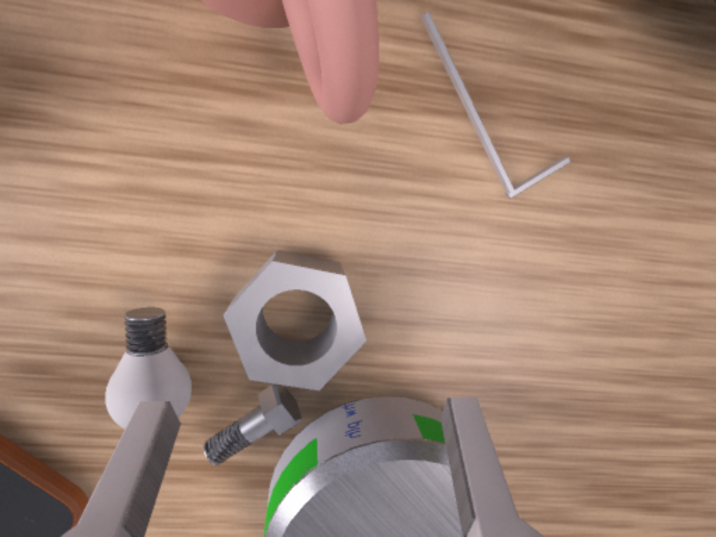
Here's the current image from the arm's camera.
Query: At what distance from the camera does the bulb seen at (147, 368) appear? Roughly is fine.
Result: About 0.13m
Query: How far is it from the bolt seen at (255, 424) over to the nut seen at (288, 354)? Roughly is fine.
Result: About 0.03m
Query: If you stretched a string from the spot at pixel (424, 13) straight to the bulb seen at (147, 368), how long would it be? Roughly is fine.
Result: About 0.14m
Query: I want to know how far the hex key seen at (478, 123) is from the camera. Roughly is fine.
Result: About 0.14m
Query: Quick check: how far is the can seen at (365, 474) from the hex key seen at (478, 123)? Roughly is fine.
Result: About 0.12m
Query: Which sits in front relative to the camera, the spot at pixel (709, 65) or the can seen at (365, 474)?
Result: The can seen at (365, 474)
Query: Estimate the camera's range to the bolt seen at (255, 424). Roughly is fine.
Result: About 0.14m
Query: For this image, determine the depth of the nut seen at (288, 354). Roughly is fine.
Result: About 0.14m
